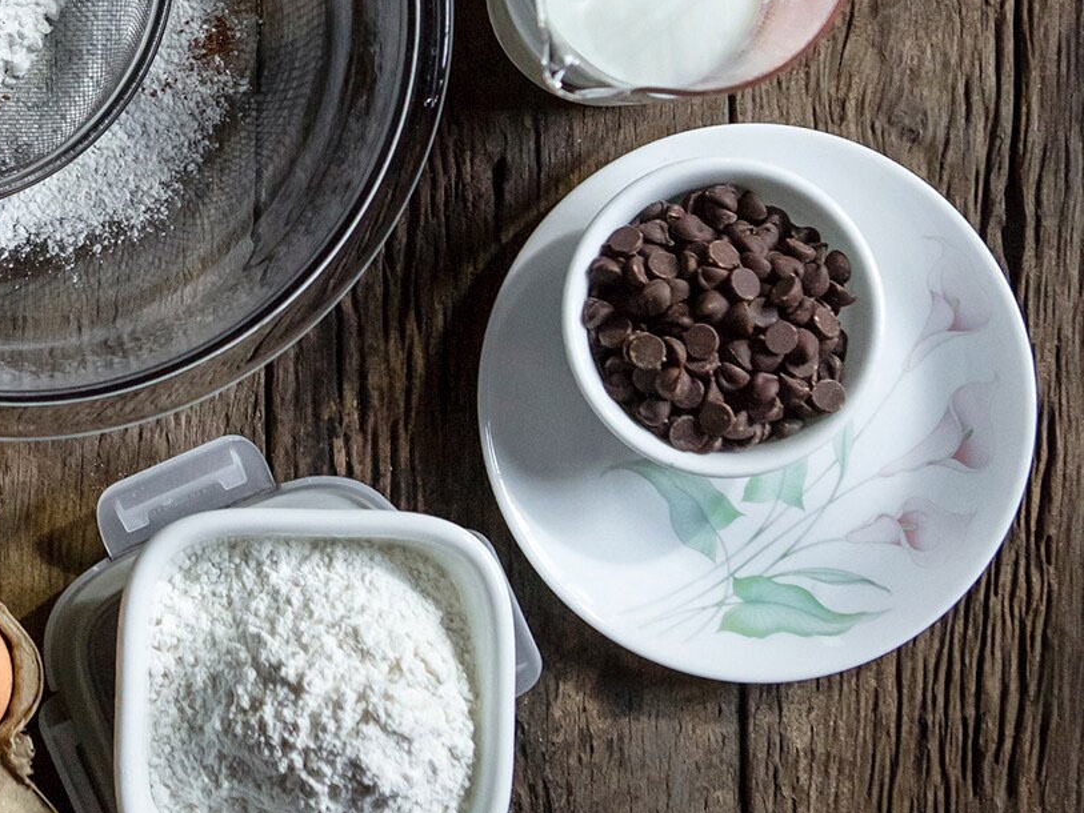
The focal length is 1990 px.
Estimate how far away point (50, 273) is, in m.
0.57
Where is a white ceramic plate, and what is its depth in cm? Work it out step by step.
Location: (810, 513)
Opposite edges: (518, 540), (1032, 359)
Size in pixels = sqrt((1032 - 518)^2 + (540 - 359)^2) = 545 px
Physical size ≈ 15.9 cm
Distance from the camera = focal length * physical size / size in pixels = 1990 * 15.9 / 545 = 58.1 cm
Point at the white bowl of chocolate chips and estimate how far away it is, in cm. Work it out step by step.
Location: (722, 319)
Opposite edges: (576, 257), (871, 376)
Size in pixels = sqrt((871 - 576)^2 + (376 - 257)^2) = 318 px
Physical size ≈ 8.7 cm
Distance from the camera = focal length * physical size / size in pixels = 1990 * 8.7 / 318 = 54.4 cm
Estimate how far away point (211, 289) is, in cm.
57.5
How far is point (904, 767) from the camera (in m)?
0.60
